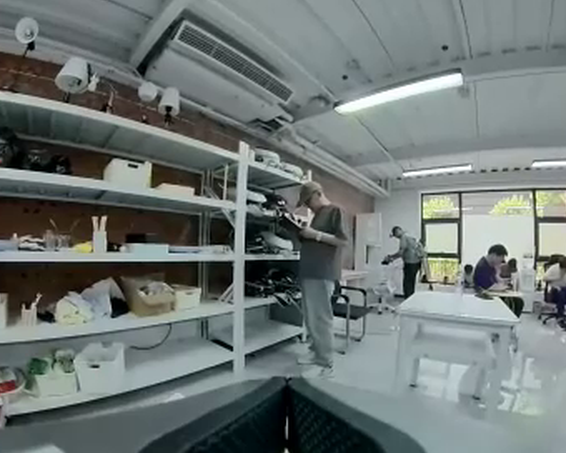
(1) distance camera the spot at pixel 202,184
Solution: Estimated at 245 centimeters.
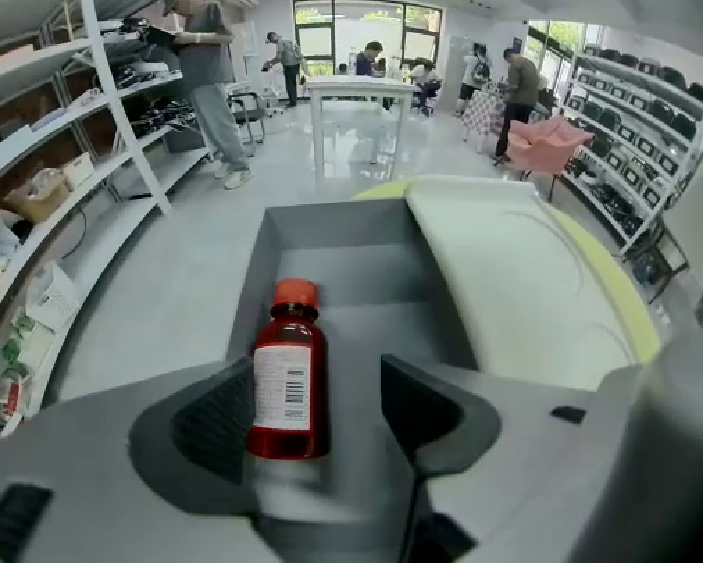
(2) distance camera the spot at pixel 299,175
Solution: Estimated at 163 centimeters.
